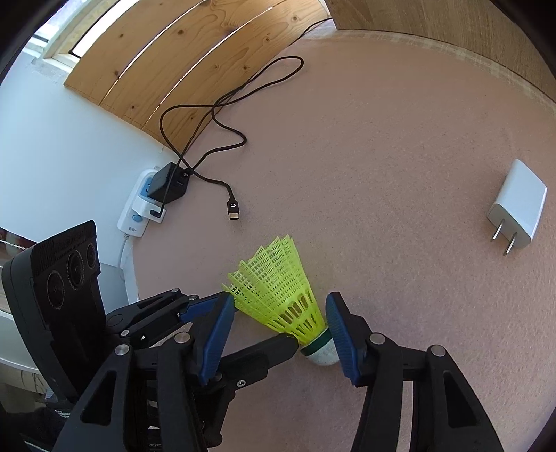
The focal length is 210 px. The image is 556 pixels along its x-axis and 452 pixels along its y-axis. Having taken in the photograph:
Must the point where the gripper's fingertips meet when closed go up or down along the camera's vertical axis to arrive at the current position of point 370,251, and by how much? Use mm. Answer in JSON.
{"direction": "up", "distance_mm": 30}

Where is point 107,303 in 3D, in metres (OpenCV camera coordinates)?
(-0.346, 0.125, 0.318)

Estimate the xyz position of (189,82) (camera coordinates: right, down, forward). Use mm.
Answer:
(-142, -254, 251)

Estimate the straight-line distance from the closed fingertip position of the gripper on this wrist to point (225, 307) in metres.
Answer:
0.039

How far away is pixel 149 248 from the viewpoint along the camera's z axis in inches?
12.22

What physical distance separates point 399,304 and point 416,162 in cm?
10.1

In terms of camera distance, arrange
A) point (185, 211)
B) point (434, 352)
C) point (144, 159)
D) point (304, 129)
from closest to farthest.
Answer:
point (434, 352)
point (304, 129)
point (185, 211)
point (144, 159)

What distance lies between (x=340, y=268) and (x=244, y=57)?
0.371m

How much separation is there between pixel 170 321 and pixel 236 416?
109mm

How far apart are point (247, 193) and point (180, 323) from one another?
13.6cm

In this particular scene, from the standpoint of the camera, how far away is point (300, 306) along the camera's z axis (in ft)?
0.370

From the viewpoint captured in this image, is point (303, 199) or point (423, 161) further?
point (303, 199)

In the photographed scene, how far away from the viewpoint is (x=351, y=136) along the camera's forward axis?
0.528 feet

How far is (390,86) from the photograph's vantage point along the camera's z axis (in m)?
0.151

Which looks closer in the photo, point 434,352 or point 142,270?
point 434,352

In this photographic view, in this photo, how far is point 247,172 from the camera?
0.219 m

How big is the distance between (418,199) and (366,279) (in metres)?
0.065

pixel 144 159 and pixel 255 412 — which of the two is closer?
pixel 255 412

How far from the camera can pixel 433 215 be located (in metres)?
0.112

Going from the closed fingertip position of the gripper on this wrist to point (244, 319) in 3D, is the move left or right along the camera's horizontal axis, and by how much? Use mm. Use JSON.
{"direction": "left", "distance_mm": 30}

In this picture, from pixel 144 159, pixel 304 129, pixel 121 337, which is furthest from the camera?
pixel 144 159

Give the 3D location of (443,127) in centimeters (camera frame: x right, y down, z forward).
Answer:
(13.2, -9.2, 11.6)

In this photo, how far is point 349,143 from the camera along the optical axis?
0.527 feet

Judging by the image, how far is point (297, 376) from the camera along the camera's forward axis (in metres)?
0.132

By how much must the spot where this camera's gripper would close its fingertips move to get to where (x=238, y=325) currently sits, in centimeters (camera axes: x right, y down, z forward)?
(-3.5, 3.5, 4.3)

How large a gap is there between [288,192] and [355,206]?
61 millimetres

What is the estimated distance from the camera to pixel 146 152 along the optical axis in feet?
0.953
